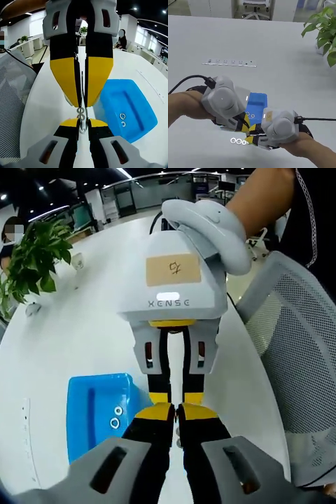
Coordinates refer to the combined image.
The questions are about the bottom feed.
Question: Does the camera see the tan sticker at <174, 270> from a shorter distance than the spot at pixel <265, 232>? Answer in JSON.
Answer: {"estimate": true}

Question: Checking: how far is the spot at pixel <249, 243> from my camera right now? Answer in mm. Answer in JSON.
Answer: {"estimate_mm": 1665}

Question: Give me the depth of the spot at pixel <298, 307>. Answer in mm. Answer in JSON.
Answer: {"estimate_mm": 192}

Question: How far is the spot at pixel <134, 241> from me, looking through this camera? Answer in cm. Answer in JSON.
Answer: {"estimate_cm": 65.9}

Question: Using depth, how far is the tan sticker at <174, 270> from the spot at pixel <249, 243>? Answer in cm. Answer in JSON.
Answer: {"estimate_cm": 244.4}

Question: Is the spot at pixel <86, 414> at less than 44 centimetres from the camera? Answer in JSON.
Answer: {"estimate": true}

